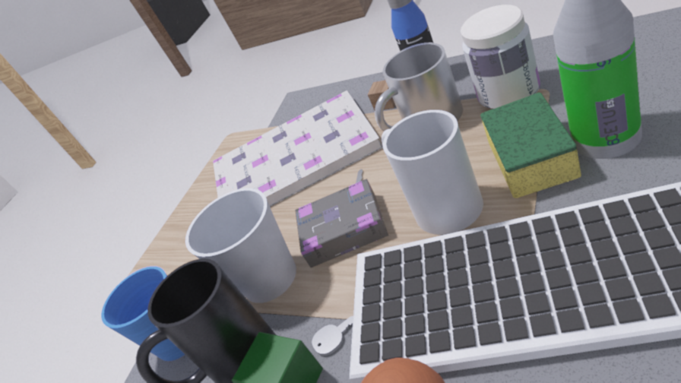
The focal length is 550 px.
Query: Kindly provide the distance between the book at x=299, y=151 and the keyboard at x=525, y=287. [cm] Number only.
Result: 36.2
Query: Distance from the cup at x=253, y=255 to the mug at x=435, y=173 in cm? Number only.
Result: 18.0
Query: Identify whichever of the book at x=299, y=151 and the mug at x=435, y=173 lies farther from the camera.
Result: book
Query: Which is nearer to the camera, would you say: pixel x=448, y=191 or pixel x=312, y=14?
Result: pixel x=448, y=191
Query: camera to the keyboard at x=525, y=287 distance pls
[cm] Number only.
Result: 41.9
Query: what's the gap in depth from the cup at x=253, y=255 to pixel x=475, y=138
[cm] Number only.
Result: 10.3
